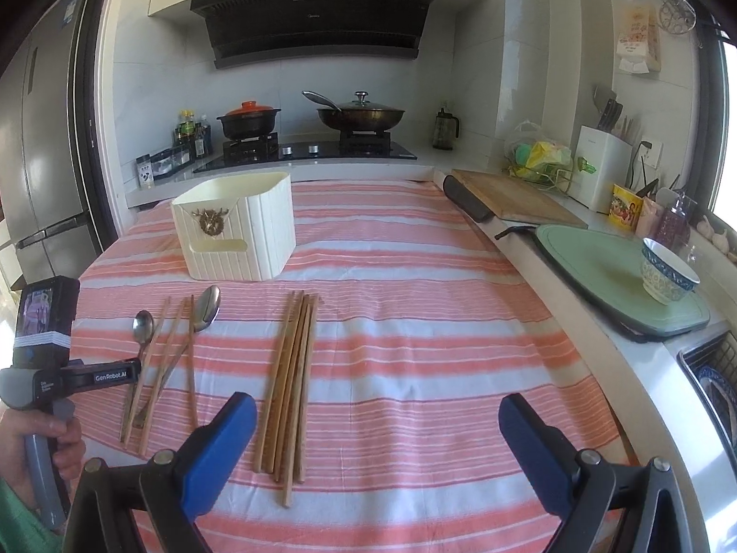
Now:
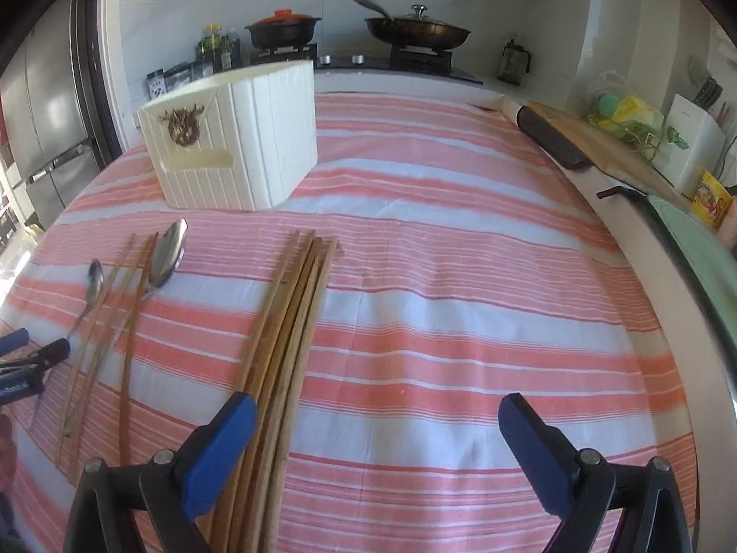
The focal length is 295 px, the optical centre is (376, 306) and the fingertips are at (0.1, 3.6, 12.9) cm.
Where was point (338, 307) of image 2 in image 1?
[325, 330]
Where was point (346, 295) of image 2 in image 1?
[328, 323]
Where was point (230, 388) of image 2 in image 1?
[268, 376]
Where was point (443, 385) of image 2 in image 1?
[389, 360]
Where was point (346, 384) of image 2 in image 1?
[335, 366]
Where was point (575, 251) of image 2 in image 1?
[479, 280]
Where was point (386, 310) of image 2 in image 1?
[353, 328]
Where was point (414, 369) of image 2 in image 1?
[372, 354]
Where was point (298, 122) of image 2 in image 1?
[285, 218]
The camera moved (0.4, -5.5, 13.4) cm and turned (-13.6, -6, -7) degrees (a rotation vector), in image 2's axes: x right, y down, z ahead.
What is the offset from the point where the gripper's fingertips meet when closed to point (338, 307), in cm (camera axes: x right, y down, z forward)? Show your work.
Same point in image 1: (325, 330)
Lens distortion: small
Corrected for the turn = (325, 330) rotated by (13.6, 6, 7) degrees = (358, 255)
Shift in y = 255 - 307 = -52 px
Pixels from centre = 255 - 306 = -51 px
Depth = (focal length * move down - pixels from centre * move ahead) / shift = (295 * (-5.5) - (-51) * 13.4) / (-52) = (-1622.5 - (-683.4)) / (-52) = -939.1 / (-52) = 18.1 cm
Right of the camera = (x - centre x) * depth / focal length = (338 - 376) * 18.1 / 295 = -2.3 cm
Down from the camera = (y - centre y) * depth / focal length = (307 - 306) * 18.1 / 295 = 0.1 cm
From the fingertips = (right, down, depth) - fingertips = (-2.3, 0.1, 18.1) - (0.1, 3.6, 12.9) = (-2.4, -3.5, 5.2) cm
Between the fingers? no
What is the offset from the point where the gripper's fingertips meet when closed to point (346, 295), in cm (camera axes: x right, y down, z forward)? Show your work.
Same point in image 1: (328, 323)
Lens distortion: small
Corrected for the turn = (328, 323) rotated by (13.6, 6, 7) degrees = (361, 249)
Shift in y = 249 - 295 = -46 px
Pixels from centre = 249 - 306 = -57 px
Depth = (focal length * move down - pixels from centre * move ahead) / shift = (295 * (-5.5) - (-57) * 13.4) / (-46) = (-1622.5 - (-763.8)) / (-46) = -858.7 / (-46) = 18.7 cm
Right of the camera = (x - centre x) * depth / focal length = (346 - 376) * 18.7 / 295 = -1.9 cm
Down from the camera = (y - centre y) * depth / focal length = (295 - 306) * 18.7 / 295 = -0.7 cm
From the fingertips = (right, down, depth) - fingertips = (-1.9, -0.7, 18.7) - (0.1, 3.6, 12.9) = (-2.0, -4.3, 5.8) cm
Between the fingers? no
